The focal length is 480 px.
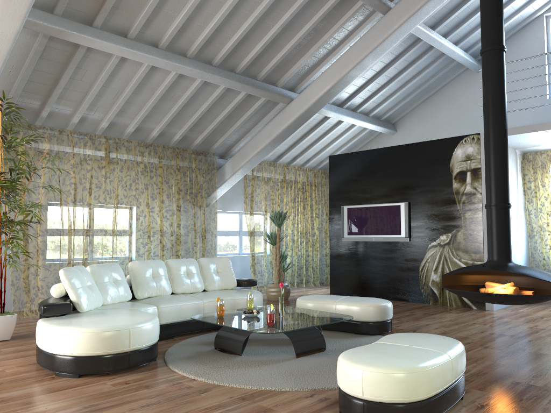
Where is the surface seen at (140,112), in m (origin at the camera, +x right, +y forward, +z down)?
(-1.99, 7.04, -1.38)

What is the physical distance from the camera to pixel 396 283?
794 centimetres

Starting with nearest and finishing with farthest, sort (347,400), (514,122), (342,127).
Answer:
1. (347,400)
2. (514,122)
3. (342,127)

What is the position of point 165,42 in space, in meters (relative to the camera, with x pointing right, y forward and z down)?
(-1.36, 5.92, -2.04)

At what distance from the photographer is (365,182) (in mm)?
8459

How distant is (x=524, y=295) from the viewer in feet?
14.3

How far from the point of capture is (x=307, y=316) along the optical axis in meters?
4.53

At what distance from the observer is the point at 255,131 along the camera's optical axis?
8466 millimetres

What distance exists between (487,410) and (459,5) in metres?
6.31

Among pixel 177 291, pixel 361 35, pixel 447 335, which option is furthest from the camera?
pixel 361 35

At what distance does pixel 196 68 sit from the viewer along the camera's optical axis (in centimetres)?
627

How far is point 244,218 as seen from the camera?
10.3m

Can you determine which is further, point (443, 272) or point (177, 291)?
point (443, 272)

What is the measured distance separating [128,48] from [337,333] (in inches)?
159

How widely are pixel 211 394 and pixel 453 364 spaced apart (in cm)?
157

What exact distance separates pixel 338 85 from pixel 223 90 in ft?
5.63

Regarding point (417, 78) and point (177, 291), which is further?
point (417, 78)

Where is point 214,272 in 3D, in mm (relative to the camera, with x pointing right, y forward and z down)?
(-766, 6035, 840)

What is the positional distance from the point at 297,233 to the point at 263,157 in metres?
8.97

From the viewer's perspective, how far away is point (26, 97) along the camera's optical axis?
6067 mm

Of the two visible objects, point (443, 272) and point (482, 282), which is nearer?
point (482, 282)

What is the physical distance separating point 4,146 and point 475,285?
5373 millimetres

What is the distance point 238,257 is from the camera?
32.7ft
